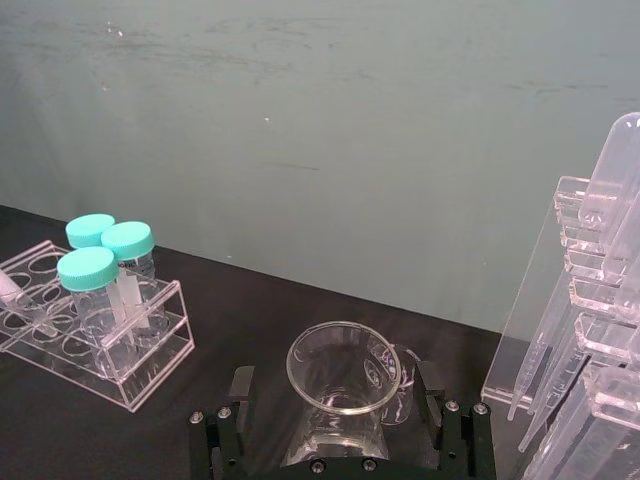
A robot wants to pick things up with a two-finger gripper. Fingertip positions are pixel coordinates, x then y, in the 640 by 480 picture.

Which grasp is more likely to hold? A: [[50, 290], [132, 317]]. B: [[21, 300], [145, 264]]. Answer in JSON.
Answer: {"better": "A", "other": "finger_hits_object"}

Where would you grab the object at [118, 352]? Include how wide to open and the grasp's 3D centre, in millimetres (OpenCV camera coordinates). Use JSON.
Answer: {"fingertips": [[56, 291], [171, 254]], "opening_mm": 80, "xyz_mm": [-149, 23, 291]}

